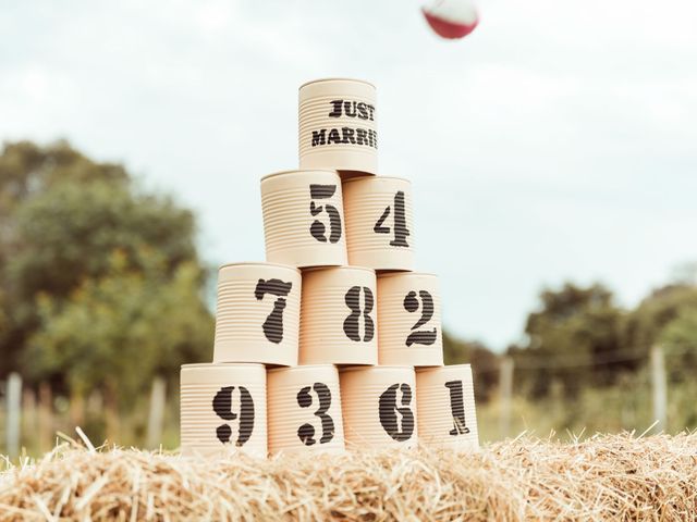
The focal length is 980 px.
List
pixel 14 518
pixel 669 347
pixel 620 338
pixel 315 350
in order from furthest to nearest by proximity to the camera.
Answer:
pixel 620 338, pixel 669 347, pixel 315 350, pixel 14 518

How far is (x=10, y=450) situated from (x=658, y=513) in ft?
38.0

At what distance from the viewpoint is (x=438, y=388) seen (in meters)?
3.93

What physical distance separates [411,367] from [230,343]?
0.73m

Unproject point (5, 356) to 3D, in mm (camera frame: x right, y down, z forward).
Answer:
(-8803, 2449, 25219)

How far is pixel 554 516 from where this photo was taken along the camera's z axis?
320 centimetres

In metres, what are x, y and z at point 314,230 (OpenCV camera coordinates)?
(-0.13, -0.12, 3.77)

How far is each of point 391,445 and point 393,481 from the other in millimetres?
586

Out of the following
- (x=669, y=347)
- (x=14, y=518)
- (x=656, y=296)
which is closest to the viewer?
(x=14, y=518)

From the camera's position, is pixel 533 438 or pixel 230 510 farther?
pixel 533 438

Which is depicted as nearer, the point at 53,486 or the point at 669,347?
the point at 53,486

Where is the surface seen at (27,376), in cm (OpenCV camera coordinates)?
(-765, 277, 2341)

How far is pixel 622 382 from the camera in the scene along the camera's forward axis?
1491 cm

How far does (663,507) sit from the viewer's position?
3.61 meters

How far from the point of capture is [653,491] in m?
3.61

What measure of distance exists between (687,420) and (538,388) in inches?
375

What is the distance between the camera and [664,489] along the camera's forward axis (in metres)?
3.63

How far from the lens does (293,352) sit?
11.9 ft

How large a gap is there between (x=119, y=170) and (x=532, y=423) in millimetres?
17708

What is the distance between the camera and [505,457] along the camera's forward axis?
3.44 meters

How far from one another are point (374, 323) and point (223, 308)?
60 centimetres

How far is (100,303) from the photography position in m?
18.0

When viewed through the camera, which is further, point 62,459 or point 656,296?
point 656,296
